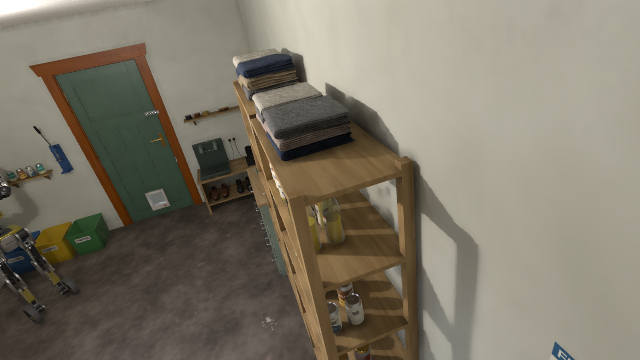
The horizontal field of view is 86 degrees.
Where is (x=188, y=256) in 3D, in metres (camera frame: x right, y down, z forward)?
(-1.467, 0.853, 3.819)

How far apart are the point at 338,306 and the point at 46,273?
3.37 metres

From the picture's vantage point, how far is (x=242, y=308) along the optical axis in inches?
120.41

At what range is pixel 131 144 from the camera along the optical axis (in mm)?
4207

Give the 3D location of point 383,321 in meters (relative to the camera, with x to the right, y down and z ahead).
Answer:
(0.250, 0.557, 1.347)

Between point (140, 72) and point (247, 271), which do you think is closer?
point (247, 271)

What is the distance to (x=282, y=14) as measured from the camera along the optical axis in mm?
2020

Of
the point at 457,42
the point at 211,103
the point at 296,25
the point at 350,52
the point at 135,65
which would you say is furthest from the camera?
the point at 211,103

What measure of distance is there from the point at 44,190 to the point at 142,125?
1.40 meters

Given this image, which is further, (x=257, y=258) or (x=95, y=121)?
(x=95, y=121)

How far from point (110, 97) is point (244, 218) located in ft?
6.79

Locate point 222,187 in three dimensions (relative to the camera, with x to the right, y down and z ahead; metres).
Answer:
(-1.306, 0.100, 4.587)

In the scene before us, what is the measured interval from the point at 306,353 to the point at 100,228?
10.409ft

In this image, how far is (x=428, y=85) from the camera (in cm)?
81.2

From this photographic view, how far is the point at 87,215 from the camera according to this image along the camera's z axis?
4.40 meters

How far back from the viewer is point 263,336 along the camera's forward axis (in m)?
2.77

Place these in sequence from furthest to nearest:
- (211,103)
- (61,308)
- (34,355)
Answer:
(211,103), (61,308), (34,355)

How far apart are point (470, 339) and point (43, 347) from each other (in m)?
3.69

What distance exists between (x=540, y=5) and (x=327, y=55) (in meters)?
1.04

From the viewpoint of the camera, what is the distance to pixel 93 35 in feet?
11.85

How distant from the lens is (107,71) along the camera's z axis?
149.23 inches

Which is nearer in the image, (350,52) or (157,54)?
(350,52)

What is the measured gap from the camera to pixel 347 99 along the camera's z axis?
4.518 feet
